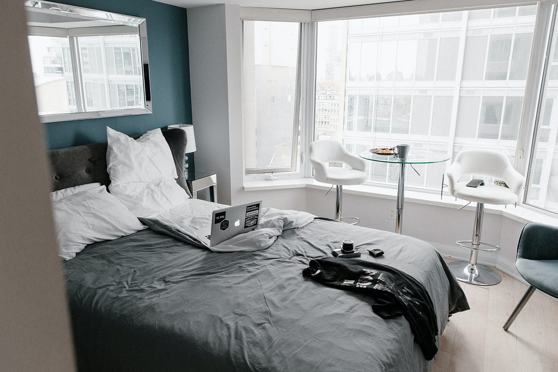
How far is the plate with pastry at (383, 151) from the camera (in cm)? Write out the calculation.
Edges: (370, 152), (397, 150)
Real size: about 25.1 cm
Size in pixels = sqrt((397 - 370)^2 + (152 - 150)^2) = 27 px
Focal length: about 410 px
Distance = focal length * real size / size in pixels = 410 * 25.1 / 27 = 381.1 cm
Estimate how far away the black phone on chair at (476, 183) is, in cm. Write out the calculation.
Edges: (466, 183), (484, 183)
Real size: about 16.2 cm
Size in pixels = 484 - 466 = 18 px
Distance = focal length * real size / size in pixels = 410 * 16.2 / 18 = 369.0 cm
